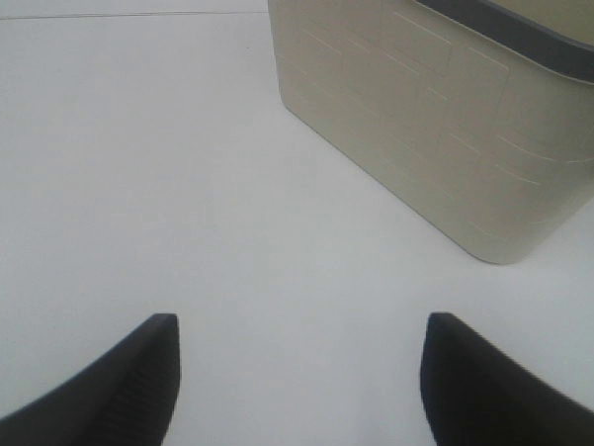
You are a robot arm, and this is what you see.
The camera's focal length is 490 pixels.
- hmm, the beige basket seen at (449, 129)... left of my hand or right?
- right
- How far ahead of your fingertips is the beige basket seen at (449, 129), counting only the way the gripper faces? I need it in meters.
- approx. 0.252 meters
